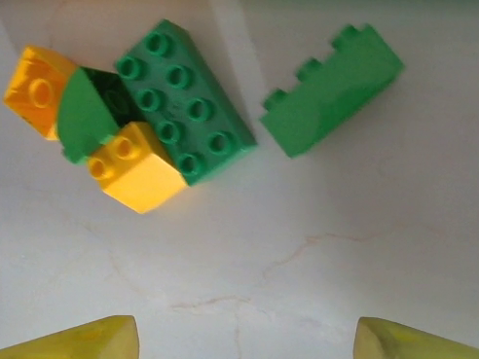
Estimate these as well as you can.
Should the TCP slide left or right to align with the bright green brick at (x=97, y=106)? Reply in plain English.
Going by the photo, left.
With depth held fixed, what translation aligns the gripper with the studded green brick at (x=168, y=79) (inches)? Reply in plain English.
1.2in left and 1.8in up, then it's aligned.
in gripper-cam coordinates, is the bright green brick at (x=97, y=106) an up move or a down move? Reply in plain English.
It's up.
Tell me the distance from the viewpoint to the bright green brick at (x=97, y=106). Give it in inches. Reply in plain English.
Roughly 6.2in from the viewpoint.
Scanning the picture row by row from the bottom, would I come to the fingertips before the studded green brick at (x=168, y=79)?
Yes.
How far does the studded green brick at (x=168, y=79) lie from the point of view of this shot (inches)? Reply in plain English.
It's 6.1in away.
